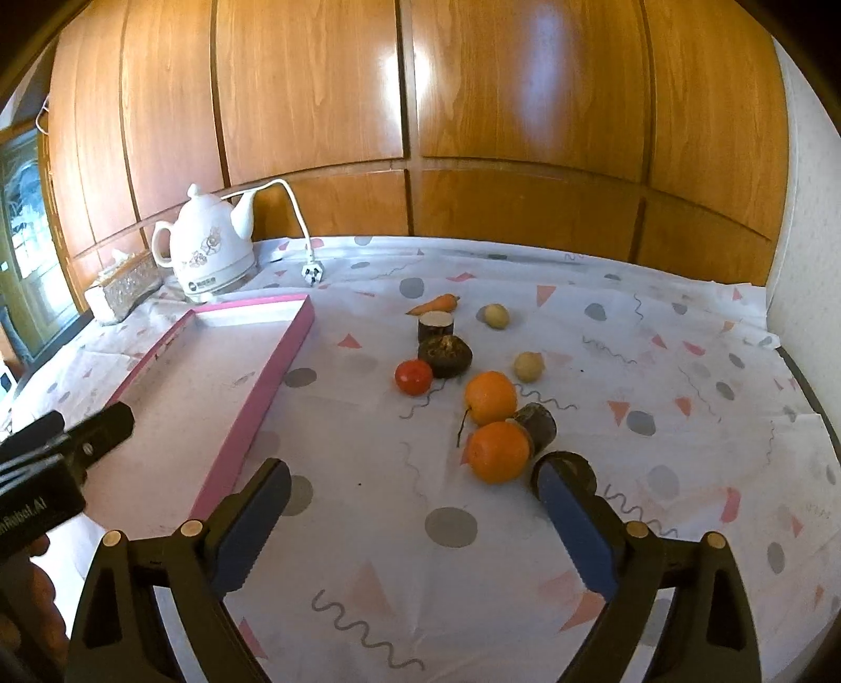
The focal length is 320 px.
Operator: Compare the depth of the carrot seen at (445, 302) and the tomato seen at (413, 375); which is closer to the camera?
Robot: the tomato
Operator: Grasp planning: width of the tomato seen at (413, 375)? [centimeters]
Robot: 2.9 centimetres
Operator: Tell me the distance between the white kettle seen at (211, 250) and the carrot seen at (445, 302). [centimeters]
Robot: 36.4 centimetres
